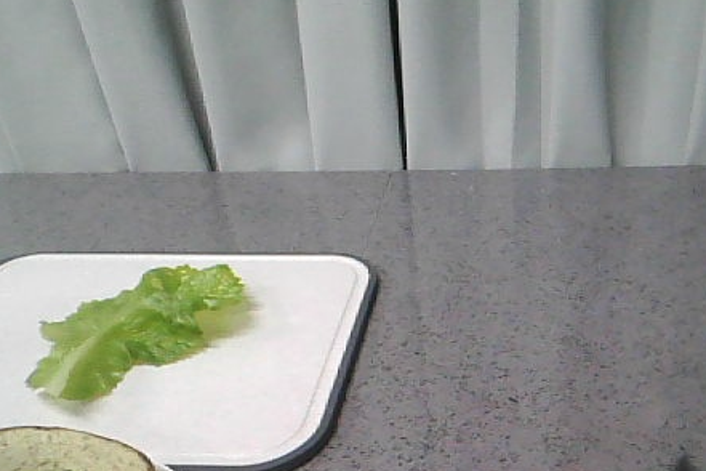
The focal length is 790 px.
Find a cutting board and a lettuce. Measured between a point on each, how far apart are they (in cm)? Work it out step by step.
Cutting board: at (242, 410), depth ≈ 46.8 cm
Lettuce: at (146, 326), depth ≈ 52.5 cm
Difference in the image plane ≈ 9.3 cm
Depth difference = 52.5 - 46.8 = 5.7 cm
Total distance = √(difference in the image plane² + depth difference²) = √(9.3² + 5.7²) = 10.9 cm
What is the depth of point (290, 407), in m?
0.467
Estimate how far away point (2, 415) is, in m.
0.475
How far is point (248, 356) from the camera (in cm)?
51.4
